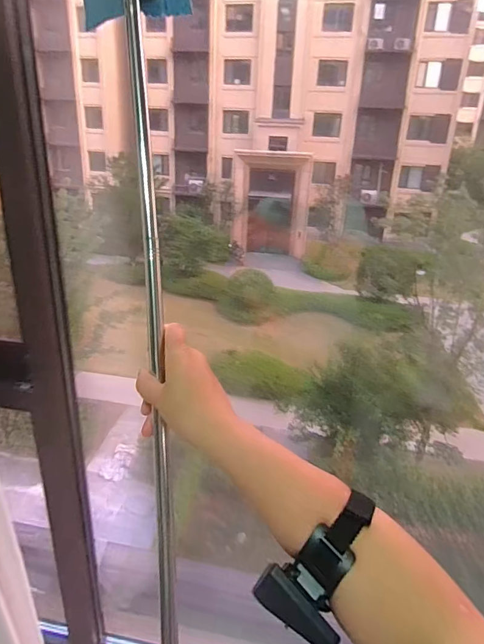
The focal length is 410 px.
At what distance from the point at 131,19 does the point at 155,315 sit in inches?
14.47

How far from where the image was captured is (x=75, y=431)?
3.218 feet

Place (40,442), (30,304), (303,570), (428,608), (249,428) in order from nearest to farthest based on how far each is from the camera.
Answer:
(428,608) < (303,570) < (249,428) < (30,304) < (40,442)

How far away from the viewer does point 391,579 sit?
0.34 m

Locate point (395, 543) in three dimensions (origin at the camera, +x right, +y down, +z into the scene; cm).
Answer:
(12.0, 16.8, 35.0)

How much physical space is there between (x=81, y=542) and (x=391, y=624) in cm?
98.8

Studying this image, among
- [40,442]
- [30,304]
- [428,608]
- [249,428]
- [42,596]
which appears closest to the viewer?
[428,608]

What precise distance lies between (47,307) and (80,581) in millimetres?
803

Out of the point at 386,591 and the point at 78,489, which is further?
the point at 78,489

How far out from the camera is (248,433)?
41.7 centimetres

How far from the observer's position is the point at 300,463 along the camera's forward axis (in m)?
0.40

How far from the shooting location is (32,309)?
2.712 feet

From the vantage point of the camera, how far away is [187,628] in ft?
4.55

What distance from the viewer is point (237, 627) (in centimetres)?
137.0

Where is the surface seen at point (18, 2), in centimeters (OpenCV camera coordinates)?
(-36.0, -51.8, 58.5)

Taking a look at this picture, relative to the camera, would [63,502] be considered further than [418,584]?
Yes

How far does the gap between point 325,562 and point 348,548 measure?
21mm

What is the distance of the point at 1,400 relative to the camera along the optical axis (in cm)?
107.7

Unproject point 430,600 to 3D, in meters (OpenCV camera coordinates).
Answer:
(0.135, 0.195, 0.328)

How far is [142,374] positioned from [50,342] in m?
0.49

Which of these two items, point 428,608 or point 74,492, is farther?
point 74,492

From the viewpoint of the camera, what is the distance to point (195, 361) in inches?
17.47

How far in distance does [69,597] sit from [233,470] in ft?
3.61
